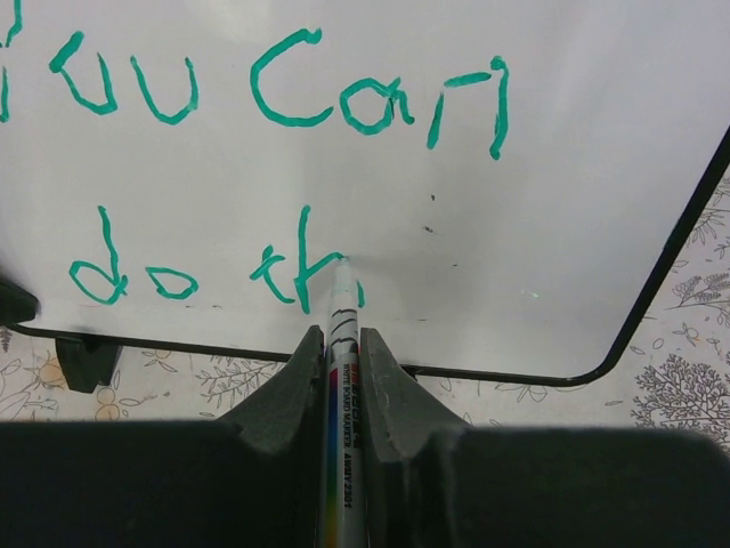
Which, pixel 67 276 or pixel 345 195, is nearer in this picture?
pixel 345 195

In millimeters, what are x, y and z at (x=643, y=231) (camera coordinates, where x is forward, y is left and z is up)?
(186, -104, 16)

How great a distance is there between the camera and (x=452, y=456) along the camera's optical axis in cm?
3.9

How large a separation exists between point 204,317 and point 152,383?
0.194 feet

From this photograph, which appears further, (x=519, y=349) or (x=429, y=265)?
(x=519, y=349)

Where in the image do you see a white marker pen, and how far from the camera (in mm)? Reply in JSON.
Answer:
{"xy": [341, 308], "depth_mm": 163}

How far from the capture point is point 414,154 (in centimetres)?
17.4

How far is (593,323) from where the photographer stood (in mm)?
215

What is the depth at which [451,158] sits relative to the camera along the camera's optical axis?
174mm

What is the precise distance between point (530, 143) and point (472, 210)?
31mm

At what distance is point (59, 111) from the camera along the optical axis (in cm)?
17.1

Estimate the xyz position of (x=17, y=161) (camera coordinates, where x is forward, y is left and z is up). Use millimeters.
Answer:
(184, 133, 43)

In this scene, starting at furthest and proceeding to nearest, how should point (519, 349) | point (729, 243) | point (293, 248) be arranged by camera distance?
point (729, 243), point (519, 349), point (293, 248)

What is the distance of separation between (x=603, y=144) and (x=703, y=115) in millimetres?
29

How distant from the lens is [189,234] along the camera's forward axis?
0.657 feet

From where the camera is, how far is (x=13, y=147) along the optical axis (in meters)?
0.180

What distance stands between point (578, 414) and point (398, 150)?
169 millimetres

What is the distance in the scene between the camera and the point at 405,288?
21.0cm
